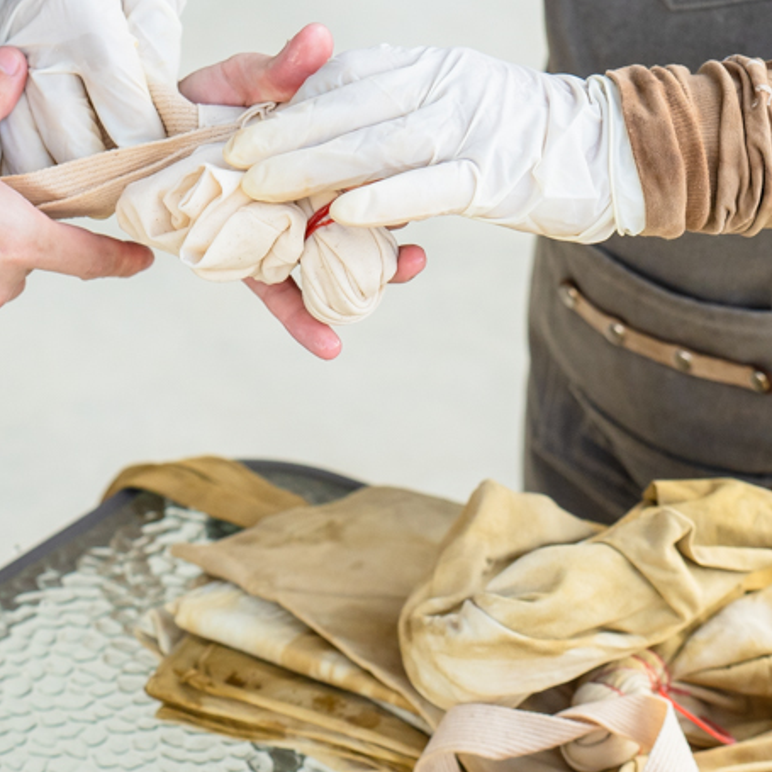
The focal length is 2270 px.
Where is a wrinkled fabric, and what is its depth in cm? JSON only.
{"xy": [581, 584], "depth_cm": 100.9}
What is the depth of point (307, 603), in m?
1.076
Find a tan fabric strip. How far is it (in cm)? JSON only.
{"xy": [56, 202], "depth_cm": 106.6}
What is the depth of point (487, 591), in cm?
101.7
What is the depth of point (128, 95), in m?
1.081
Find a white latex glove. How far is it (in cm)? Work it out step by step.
Pixel: (450, 145)
Edges: (236, 134), (633, 162)
Span in the image = sqrt((633 - 236)**2 + (162 - 134)**2) = 398 px
Real span ~ 17.5 cm
Distance from the camera = focal length * real span / span in the image = 2270 * 17.5 / 398 = 99.8 cm
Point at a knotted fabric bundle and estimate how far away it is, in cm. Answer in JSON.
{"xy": [165, 221], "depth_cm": 103.9}
